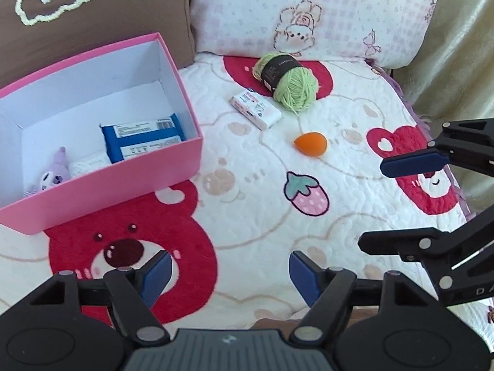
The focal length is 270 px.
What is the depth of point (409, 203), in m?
0.404
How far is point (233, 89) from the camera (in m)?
0.455
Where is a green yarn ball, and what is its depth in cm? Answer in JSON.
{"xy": [292, 78], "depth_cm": 40.4}
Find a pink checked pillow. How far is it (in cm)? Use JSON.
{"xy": [315, 10], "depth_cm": 41.3}
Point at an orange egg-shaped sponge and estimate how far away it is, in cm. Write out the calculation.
Pixel: (311, 143)
Edges: (296, 137), (326, 150)
Apparent span = √((326 − 296)² + (150 − 137)²) = 33 px
Physical span ≈ 5.2 cm
Distance from the camera = focal length × physical span / apparent span = 270 × 5.2 / 33 = 42.5 cm
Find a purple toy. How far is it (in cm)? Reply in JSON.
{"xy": [54, 172], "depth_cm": 32.3}
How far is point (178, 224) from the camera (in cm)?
35.5
